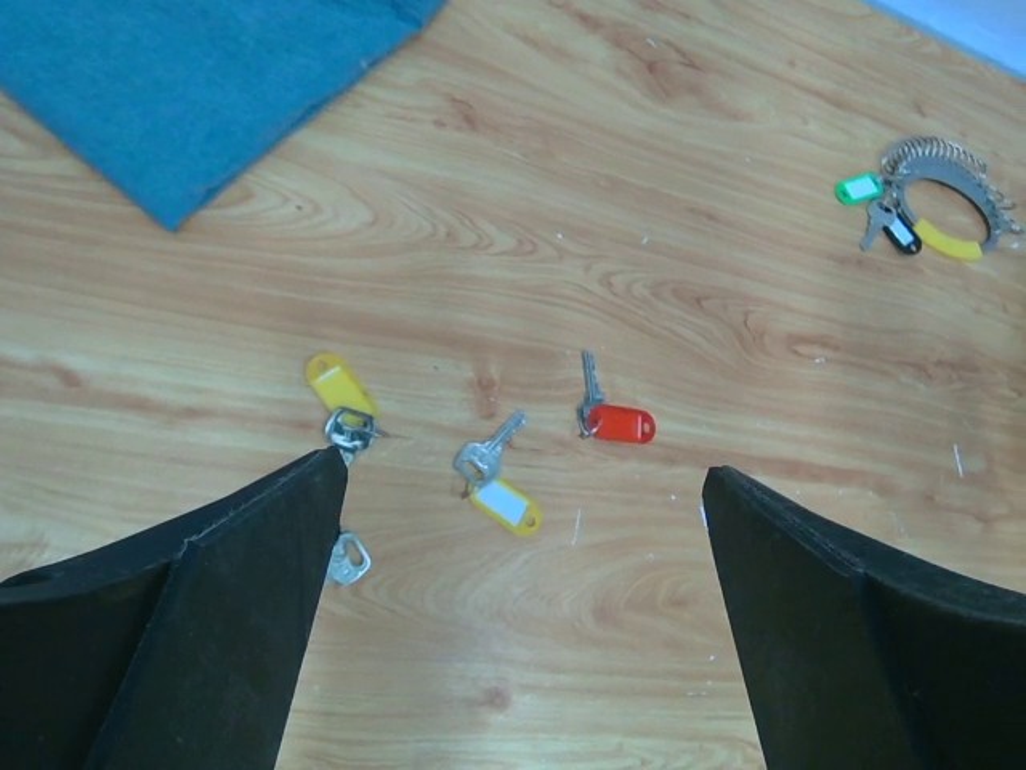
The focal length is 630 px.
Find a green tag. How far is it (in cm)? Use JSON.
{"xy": [863, 188], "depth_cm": 51.3}
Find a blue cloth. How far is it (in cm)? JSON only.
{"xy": [169, 92], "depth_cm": 32.0}
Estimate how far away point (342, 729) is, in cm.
31.3
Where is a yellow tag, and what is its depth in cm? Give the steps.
Position in the image: (497, 498)
Opposite edges: (483, 488), (538, 527)
Span in the image = sqrt((538 - 483)^2 + (527 - 488)^2) = 67 px
Actual span: about 4.0 cm
Depth = focal length * actual span / span in the image = 630 * 4.0 / 67 = 37.6 cm
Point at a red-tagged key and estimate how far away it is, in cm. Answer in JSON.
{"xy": [611, 424], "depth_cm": 39.2}
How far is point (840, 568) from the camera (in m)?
0.084
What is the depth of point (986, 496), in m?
0.509
